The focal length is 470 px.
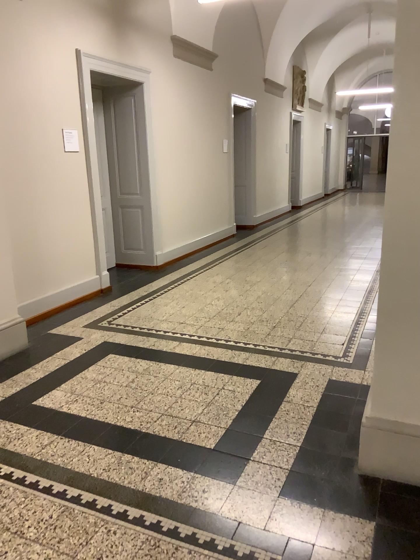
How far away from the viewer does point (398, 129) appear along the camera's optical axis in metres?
1.75

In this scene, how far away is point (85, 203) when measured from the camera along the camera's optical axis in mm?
4922

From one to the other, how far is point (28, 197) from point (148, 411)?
2.39m

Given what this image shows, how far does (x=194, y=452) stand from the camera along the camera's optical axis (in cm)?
232

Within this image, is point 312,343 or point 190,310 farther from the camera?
point 190,310

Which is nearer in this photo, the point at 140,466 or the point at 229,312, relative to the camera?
the point at 140,466

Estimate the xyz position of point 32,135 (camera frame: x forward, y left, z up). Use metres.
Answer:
(4.13, 1.56, 1.23)

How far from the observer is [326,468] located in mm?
2180

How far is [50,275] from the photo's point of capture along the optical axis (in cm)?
449

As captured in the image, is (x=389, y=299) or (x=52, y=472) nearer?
(x=389, y=299)

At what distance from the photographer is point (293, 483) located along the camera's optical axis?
6.84 feet

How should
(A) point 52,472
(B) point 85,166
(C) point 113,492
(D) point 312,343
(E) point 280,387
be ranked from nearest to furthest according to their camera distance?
(C) point 113,492 < (A) point 52,472 < (E) point 280,387 < (D) point 312,343 < (B) point 85,166

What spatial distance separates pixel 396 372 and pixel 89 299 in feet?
11.8

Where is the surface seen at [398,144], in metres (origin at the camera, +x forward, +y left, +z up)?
(1.75, -0.71, 0.49)

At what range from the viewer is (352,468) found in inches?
85.4

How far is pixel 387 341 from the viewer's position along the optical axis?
78.5 inches

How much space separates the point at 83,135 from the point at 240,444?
362 cm

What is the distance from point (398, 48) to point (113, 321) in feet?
10.5

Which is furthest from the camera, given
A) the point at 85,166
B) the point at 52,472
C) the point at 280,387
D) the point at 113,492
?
the point at 85,166

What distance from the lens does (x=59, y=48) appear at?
4402mm

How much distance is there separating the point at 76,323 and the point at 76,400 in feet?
4.79

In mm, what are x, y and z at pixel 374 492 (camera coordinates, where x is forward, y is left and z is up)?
(2010, -712, -943)

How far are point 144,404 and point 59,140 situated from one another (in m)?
2.86
